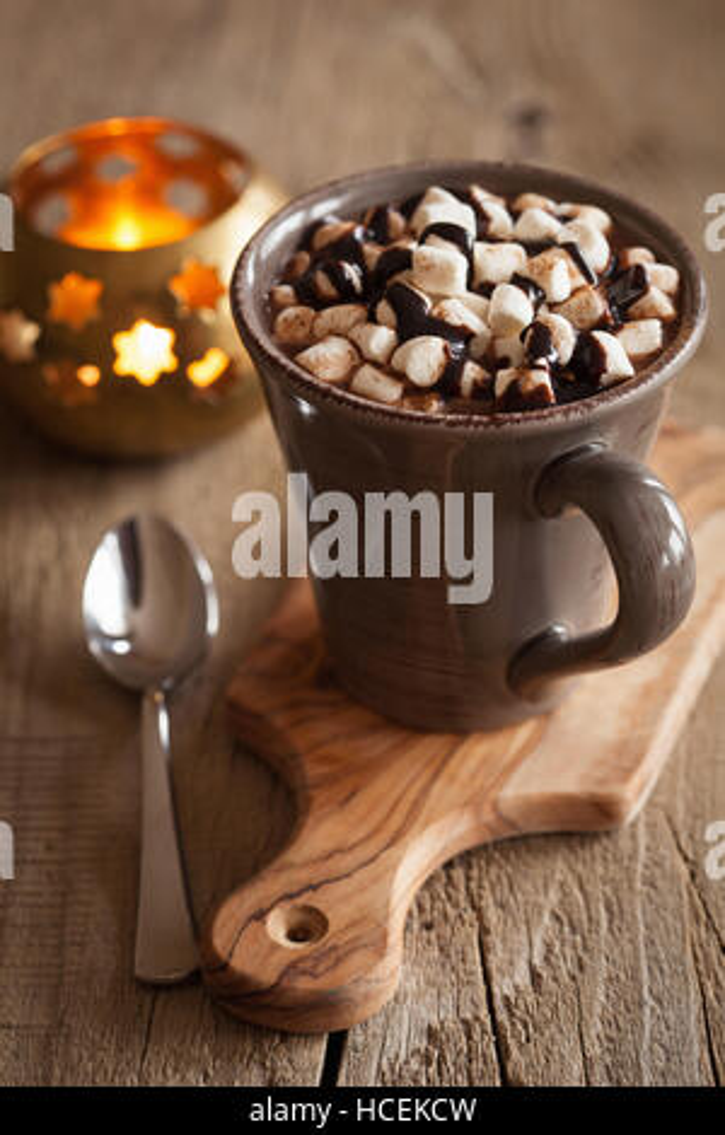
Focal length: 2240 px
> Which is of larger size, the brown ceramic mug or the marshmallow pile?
The brown ceramic mug comes out bigger.
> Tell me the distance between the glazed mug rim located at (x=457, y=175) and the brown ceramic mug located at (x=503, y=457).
About 92 mm, straight-line.
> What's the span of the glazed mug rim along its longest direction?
Best guess, 99 mm.
